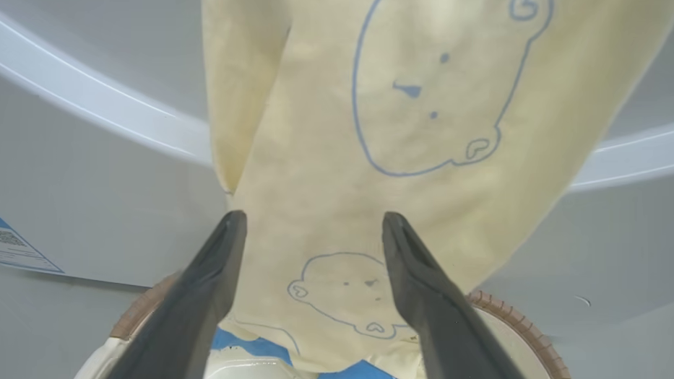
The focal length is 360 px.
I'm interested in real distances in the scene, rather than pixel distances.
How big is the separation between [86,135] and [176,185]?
0.045m

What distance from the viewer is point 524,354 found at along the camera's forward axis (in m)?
0.253

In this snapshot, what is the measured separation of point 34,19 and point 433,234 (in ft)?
0.546

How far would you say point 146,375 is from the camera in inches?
2.26

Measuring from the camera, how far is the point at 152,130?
0.483 feet

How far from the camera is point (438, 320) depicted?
73 mm

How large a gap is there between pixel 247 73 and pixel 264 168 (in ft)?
0.112

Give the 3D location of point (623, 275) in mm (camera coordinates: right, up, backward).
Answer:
(211, -63, -271)

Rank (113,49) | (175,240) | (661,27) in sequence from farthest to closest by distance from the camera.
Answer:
1. (175,240)
2. (113,49)
3. (661,27)

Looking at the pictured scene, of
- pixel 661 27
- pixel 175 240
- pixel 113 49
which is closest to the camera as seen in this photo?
pixel 661 27

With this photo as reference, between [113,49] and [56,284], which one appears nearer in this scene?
[113,49]

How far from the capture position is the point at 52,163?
0.154 m

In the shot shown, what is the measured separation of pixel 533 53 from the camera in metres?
0.104

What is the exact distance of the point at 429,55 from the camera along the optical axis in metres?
0.099

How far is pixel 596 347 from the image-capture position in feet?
1.307

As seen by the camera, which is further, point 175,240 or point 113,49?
point 175,240

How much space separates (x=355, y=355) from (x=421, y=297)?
16.5 cm

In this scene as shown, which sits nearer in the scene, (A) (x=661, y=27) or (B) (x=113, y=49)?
(A) (x=661, y=27)

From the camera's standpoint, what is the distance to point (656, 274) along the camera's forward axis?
0.884ft

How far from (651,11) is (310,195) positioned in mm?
111

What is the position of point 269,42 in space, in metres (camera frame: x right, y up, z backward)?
(-0.021, 0.046, -0.107)

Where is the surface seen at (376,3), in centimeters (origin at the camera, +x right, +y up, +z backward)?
(1.1, 5.0, -9.3)

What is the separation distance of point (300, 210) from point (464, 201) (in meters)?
0.060
